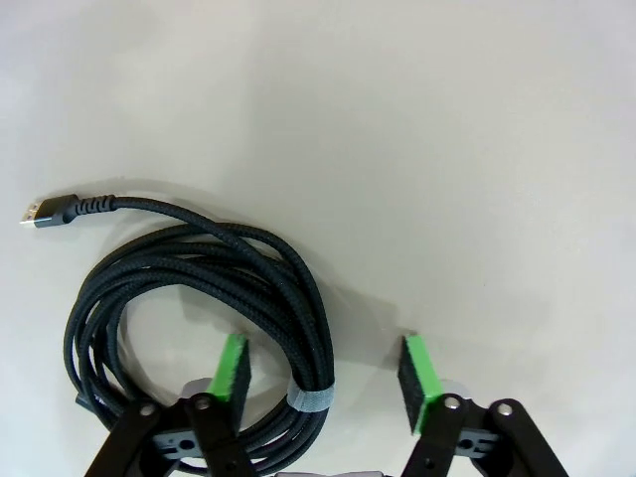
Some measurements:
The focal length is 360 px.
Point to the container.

not in frame

